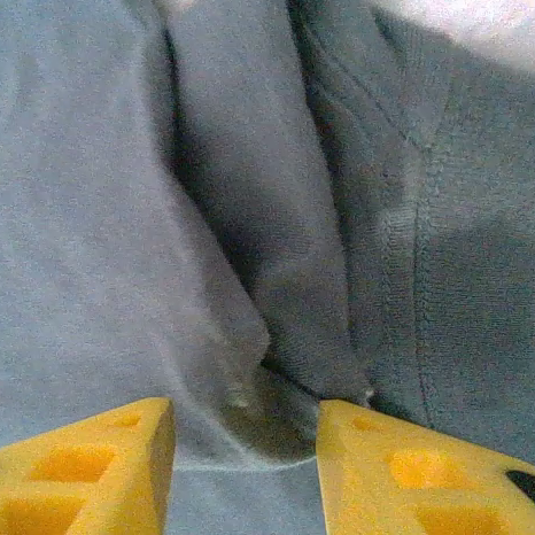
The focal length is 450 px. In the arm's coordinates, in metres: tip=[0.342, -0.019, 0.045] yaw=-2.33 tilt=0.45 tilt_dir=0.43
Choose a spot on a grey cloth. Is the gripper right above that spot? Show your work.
Grey cloth: at (133, 207)
Going straight down, the gripper lands at: (257, 404)
Offset right in the picture ~ -0.035 m
Offset up in the picture ~ 0.040 m
Picture right, in the arm's axes = (cos(yaw), sin(yaw)) = (cos(-2.33), sin(-2.33)) = (-0.688, -0.725)
Picture up, in the arm's axes = (-sin(yaw), cos(yaw)) = (0.725, -0.688)
Move = offset right * picture right + offset up * picture up = -0.035 * (-0.688, -0.725) + 0.040 * (0.725, -0.688) = (0.053, -0.002) m
Target = tip + move = (0.342, -0.019) + (0.053, -0.002) = (0.395, -0.021) m
Length of the move = sqrt(0.053**2 + (-0.002)**2) = 0.053 m
Lined up (within 0.02 m)? 0.053 >= 0.02, so no
